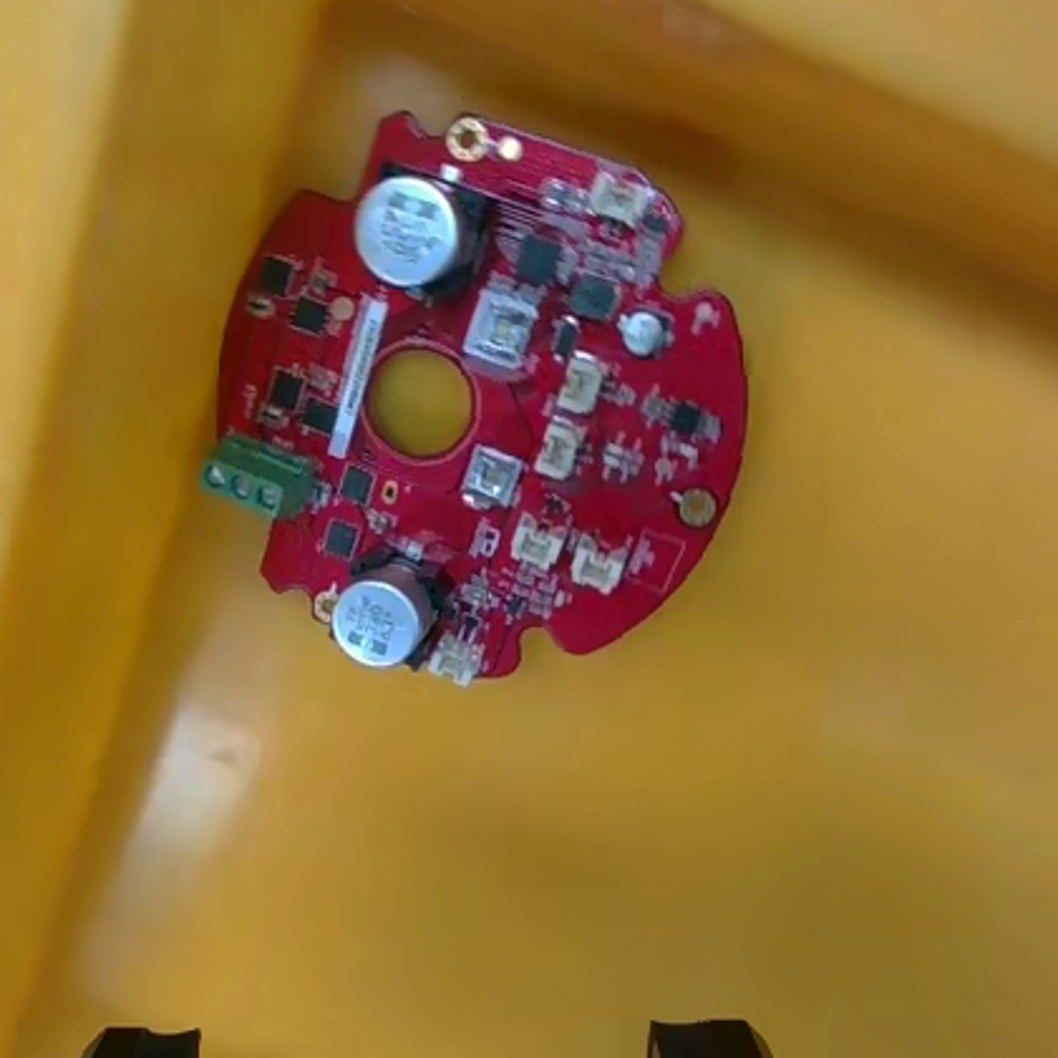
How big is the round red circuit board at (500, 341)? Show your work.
Real size ≈ 8.5 cm
Edge pixels: (400, 658), (562, 147)
Size in pixels = √((562 − 400)² + (658 − 147)²) = 536 px
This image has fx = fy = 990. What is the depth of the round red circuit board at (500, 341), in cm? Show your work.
Depth = focal length × real size / size in pixels = 990 × 8.5 / 536 = 15.7 cm
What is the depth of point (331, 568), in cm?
18.4
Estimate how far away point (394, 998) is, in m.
0.234
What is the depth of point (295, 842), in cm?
21.9
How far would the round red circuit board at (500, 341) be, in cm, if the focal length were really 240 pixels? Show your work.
Depth = focal length × real size / size in pixels = 240 × 8.5 / 536 = 3.8 cm
